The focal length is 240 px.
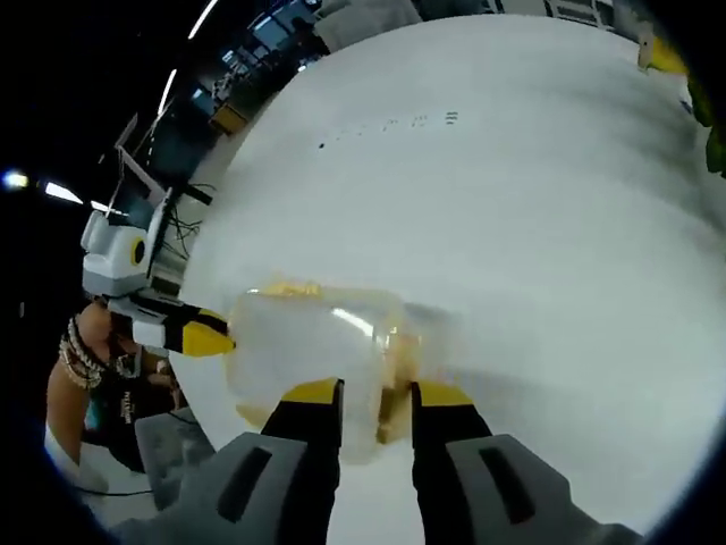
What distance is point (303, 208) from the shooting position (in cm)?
31.3

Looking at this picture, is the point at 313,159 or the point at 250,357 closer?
the point at 250,357

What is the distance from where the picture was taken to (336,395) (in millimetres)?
89

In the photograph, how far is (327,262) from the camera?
0.849 feet

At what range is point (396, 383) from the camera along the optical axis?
0.385 feet

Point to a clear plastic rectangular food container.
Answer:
(329, 346)

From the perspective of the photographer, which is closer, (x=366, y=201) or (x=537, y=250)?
(x=537, y=250)

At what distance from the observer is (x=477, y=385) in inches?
6.00

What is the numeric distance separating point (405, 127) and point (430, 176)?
0.10 metres

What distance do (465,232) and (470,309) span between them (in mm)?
66

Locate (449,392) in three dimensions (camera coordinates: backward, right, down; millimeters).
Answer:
(-93, 34, 51)

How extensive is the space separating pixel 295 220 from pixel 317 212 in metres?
0.04

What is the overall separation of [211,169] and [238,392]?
4912 mm

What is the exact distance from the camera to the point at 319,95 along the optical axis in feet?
1.48

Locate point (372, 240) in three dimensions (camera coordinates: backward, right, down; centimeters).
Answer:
(-23.7, 0.0, -3.6)

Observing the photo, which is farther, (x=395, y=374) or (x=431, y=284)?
(x=431, y=284)

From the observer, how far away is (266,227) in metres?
0.35

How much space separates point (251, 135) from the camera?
624 millimetres
